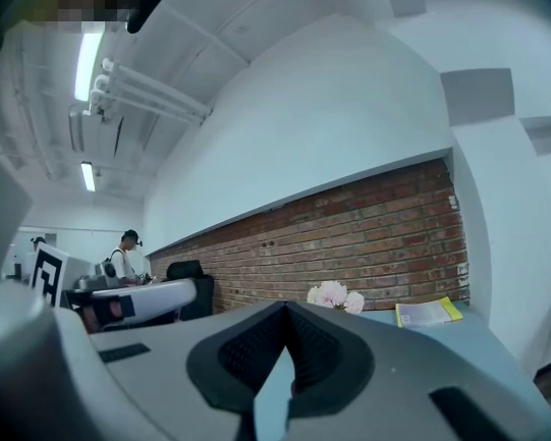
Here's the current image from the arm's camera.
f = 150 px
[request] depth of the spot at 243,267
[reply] roughly 119 cm
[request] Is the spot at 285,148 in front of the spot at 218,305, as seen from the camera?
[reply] yes
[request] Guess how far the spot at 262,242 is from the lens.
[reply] roughly 109 cm
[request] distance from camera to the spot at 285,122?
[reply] roughly 88 cm
